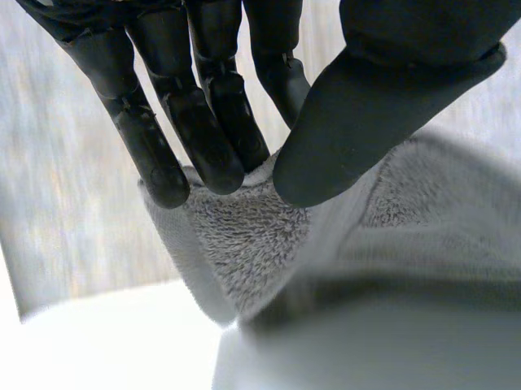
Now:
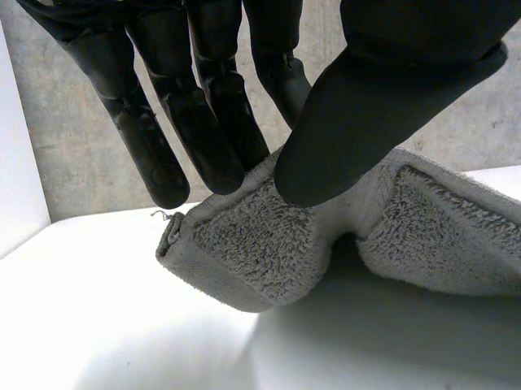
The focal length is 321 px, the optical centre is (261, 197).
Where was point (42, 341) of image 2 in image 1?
out of view
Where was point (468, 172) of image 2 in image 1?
hidden
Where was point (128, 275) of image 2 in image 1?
out of view
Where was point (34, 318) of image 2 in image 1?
out of view
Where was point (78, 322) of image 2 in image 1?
out of view
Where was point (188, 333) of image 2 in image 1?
out of view
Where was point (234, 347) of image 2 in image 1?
out of view
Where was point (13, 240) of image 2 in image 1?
out of view
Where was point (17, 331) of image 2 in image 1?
out of view
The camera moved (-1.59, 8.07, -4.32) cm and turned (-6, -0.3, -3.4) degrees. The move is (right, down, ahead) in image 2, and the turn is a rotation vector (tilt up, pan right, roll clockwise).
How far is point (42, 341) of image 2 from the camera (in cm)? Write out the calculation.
In image 1: out of view, so can't triangulate
Depth by eye ≈ 25.2 cm
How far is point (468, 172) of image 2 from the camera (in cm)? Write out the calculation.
In image 1: hidden, so can't triangulate
Depth by eye ≈ 74.6 cm
